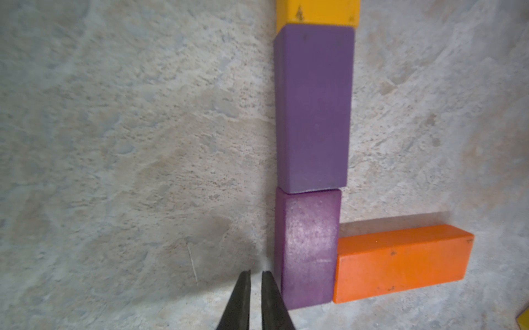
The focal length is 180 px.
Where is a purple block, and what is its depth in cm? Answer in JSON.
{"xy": [307, 213], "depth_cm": 8.4}
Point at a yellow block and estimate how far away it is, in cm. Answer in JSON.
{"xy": [307, 11], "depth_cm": 6.5}
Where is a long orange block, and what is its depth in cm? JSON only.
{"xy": [399, 260], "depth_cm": 9.9}
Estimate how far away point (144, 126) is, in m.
0.075
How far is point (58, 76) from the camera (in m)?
0.067
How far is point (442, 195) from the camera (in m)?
0.113
